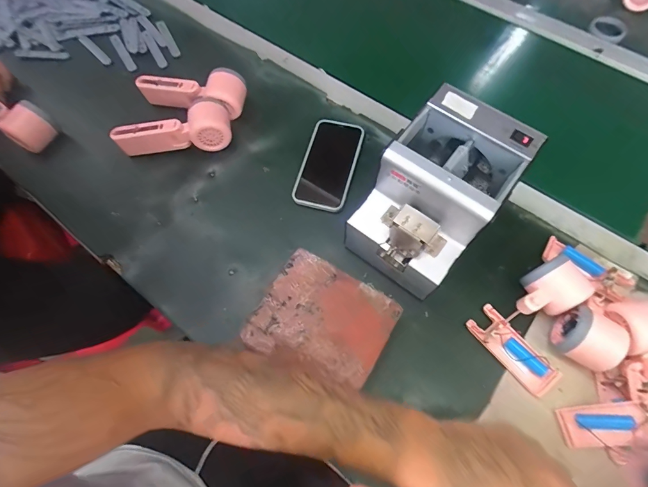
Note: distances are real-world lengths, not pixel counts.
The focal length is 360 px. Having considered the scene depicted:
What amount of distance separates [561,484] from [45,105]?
2.863 feet

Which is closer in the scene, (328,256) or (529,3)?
(328,256)

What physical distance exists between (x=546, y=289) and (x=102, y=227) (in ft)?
1.85

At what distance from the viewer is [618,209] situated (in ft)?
2.52

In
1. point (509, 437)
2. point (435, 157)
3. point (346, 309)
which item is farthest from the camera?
point (435, 157)

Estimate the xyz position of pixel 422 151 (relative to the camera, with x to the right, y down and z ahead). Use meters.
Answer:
(0.123, -0.115, 0.448)

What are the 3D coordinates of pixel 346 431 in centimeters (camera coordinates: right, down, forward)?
(1.8, 14.9, 28.3)

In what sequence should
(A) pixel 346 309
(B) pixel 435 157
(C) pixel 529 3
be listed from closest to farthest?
(A) pixel 346 309
(B) pixel 435 157
(C) pixel 529 3

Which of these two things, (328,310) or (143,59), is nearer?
(328,310)

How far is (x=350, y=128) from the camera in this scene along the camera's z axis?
537 millimetres

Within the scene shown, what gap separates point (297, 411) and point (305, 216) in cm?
26.9

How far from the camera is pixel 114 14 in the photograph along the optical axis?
1.924 feet

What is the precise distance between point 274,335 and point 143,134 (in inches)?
13.34

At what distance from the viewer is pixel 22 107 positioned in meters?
0.48

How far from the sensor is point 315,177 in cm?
50.6

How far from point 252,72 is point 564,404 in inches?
24.03

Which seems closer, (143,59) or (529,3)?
(143,59)

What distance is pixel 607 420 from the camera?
0.37 meters

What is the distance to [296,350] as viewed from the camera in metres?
0.39

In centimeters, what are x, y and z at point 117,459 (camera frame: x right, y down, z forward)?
(-26.3, 27.4, 45.5)

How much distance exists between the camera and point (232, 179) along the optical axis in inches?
19.73

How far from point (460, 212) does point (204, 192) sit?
1.119ft

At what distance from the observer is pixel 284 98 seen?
547mm
